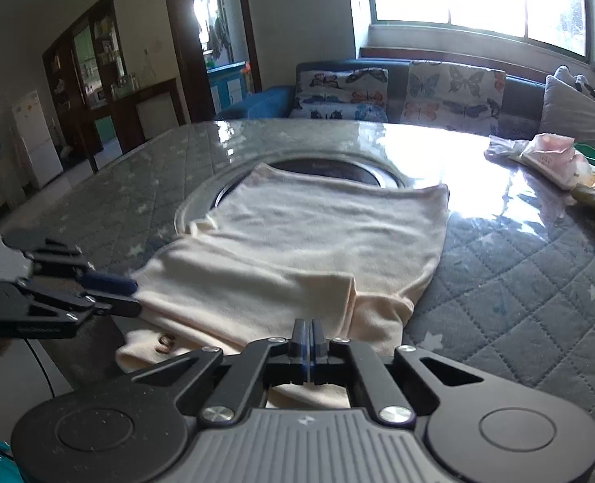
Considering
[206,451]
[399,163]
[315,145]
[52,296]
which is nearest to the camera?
[206,451]

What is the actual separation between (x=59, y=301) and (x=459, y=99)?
193.6cm

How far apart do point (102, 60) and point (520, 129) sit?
4.24m

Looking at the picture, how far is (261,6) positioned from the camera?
1.76m

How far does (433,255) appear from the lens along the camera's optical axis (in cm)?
26.4

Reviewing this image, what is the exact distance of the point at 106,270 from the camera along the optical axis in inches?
13.07

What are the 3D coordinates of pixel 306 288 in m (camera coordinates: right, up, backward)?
(0.007, -0.037, -0.238)

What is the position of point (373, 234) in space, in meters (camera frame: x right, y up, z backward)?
(0.080, 0.007, -0.310)

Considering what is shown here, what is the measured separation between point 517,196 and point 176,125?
307.4 cm

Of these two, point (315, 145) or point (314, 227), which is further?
point (315, 145)

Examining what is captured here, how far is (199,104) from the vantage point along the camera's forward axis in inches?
104.61

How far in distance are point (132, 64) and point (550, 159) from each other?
349.3cm

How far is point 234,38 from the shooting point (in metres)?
3.47

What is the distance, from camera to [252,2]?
175.4 centimetres

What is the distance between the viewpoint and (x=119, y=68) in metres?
2.66

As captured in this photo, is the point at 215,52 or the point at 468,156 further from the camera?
the point at 215,52

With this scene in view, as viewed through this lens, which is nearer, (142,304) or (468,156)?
(142,304)

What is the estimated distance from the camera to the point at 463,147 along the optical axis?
0.49 metres

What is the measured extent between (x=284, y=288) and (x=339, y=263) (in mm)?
64

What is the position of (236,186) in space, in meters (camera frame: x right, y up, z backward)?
(-0.095, 0.086, -0.460)

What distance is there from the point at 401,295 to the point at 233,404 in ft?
0.63

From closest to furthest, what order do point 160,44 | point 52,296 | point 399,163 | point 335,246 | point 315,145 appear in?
point 52,296 → point 335,246 → point 399,163 → point 315,145 → point 160,44

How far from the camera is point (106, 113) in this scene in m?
2.24
